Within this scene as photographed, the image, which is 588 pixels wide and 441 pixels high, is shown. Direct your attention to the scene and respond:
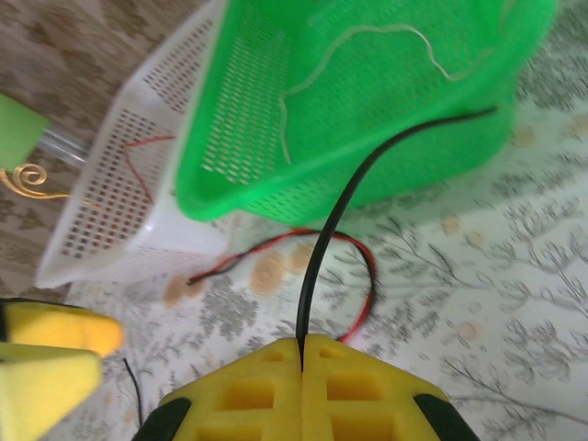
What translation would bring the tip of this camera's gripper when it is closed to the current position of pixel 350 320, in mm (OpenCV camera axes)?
(36, 33, 151)

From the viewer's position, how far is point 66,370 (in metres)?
0.140

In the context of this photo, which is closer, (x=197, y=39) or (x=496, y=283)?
(x=496, y=283)

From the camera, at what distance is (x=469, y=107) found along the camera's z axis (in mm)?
150

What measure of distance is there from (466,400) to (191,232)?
0.237 metres

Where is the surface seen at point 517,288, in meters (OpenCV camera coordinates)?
(0.117, 0.036, 0.188)

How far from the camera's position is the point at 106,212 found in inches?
19.05

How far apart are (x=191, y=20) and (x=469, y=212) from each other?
43.1cm

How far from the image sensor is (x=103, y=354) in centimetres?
20.9

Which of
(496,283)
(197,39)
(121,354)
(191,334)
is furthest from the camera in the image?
(197,39)

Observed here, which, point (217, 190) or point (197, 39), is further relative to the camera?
point (197, 39)

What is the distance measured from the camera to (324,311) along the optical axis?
0.858 feet

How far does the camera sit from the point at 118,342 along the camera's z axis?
21.2 cm

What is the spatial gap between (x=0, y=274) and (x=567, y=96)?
32.77 inches

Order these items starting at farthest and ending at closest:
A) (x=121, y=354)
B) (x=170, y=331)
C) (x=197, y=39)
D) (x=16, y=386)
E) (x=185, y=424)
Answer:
1. (x=197, y=39)
2. (x=121, y=354)
3. (x=170, y=331)
4. (x=16, y=386)
5. (x=185, y=424)

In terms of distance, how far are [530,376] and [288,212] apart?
0.174 metres

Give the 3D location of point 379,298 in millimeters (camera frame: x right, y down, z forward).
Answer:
(55, 52, 238)

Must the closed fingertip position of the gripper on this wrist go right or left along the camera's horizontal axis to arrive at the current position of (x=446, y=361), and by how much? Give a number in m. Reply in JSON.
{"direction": "right", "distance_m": 0.081}

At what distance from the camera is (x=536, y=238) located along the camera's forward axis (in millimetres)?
192

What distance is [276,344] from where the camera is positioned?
0.085 m

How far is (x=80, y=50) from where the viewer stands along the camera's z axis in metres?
0.599

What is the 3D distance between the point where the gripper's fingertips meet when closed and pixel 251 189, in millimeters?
132

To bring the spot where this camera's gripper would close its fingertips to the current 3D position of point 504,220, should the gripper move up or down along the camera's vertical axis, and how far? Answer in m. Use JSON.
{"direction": "up", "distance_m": 0.035}

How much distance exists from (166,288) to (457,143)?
1.157 ft

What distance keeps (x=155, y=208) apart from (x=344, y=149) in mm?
164

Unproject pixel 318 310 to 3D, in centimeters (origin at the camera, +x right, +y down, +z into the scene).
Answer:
(1.6, 6.7, 26.6)

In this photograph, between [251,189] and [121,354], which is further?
[121,354]
